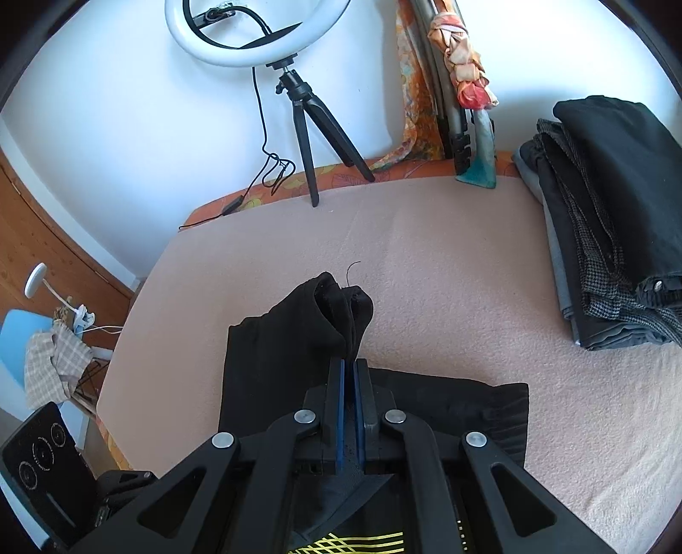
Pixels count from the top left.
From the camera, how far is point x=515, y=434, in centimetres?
13.5

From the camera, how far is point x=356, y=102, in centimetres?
32.3

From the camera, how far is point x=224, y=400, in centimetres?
24.1

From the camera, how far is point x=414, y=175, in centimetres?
34.1

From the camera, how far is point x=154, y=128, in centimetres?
39.7

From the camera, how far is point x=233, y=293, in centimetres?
34.2

